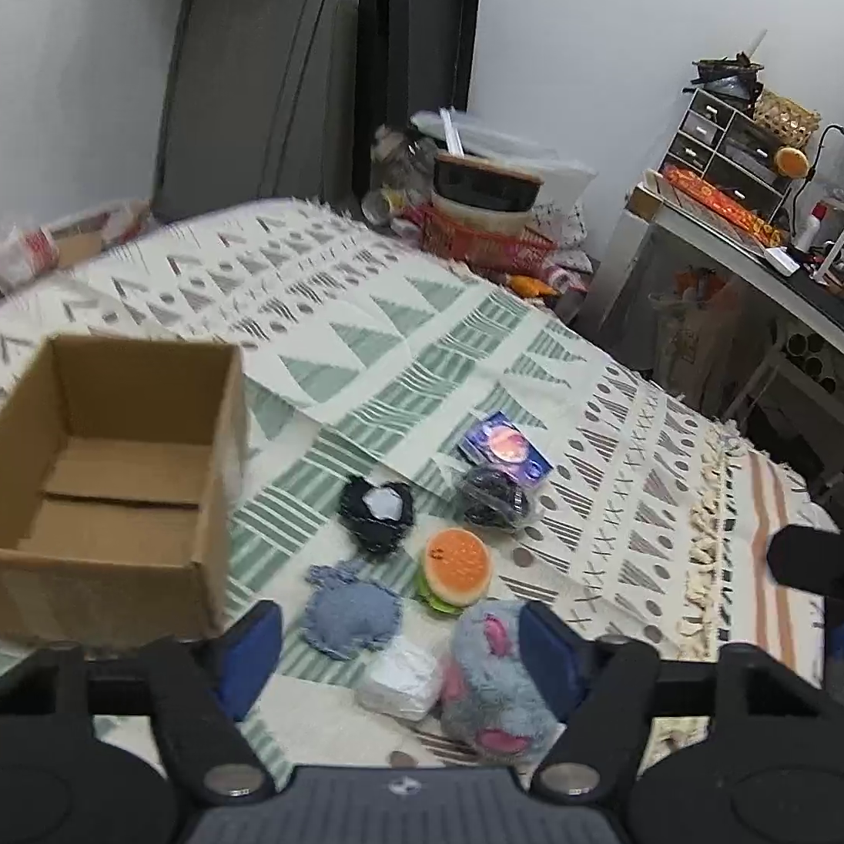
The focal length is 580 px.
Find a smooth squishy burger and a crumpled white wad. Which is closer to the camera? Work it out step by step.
Smooth squishy burger: pixel (457, 569), depth ≈ 36.4 cm
Crumpled white wad: pixel (400, 681), depth ≈ 30.1 cm
Compare the depths: 30.1 < 36.4
Closer to the camera: crumpled white wad
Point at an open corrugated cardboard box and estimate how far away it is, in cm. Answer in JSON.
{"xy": [100, 492], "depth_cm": 36.6}
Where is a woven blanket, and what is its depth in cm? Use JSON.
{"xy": [409, 346], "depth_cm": 58.2}
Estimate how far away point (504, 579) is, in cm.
40.2
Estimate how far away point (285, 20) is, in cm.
104.7
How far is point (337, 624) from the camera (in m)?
0.331
